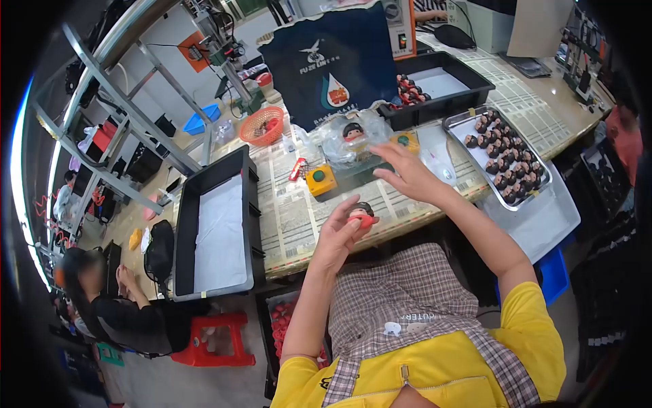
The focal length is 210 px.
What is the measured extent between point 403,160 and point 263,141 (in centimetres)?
54.7

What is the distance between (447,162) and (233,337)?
1.470m

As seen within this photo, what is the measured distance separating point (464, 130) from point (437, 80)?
12.20 inches

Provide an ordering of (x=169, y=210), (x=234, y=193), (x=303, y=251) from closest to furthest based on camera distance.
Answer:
(x=303, y=251)
(x=234, y=193)
(x=169, y=210)

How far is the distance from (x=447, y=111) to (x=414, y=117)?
0.128 metres

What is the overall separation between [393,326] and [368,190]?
0.329 meters

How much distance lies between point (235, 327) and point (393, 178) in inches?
53.06

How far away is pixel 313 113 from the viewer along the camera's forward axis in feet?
1.056

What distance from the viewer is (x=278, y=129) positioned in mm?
689

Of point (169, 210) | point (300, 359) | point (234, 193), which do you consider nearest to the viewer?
point (300, 359)

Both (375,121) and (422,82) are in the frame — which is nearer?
(375,121)

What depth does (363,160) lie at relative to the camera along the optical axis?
1.644 ft

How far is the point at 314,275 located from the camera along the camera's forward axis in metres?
0.360

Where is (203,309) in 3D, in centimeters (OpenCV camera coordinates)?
(-84.9, 70.0, 107.0)

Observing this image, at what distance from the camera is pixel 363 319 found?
51.4 centimetres

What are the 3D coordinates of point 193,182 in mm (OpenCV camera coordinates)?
(-521, -79, 670)

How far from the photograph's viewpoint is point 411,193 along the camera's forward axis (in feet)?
1.080

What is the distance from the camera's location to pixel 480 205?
51.1 cm

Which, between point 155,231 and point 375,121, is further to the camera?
point 155,231

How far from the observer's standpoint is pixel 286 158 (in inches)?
26.75

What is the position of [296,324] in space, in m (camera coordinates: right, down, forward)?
(-0.070, 0.240, 0.364)

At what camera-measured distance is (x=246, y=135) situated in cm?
74.9
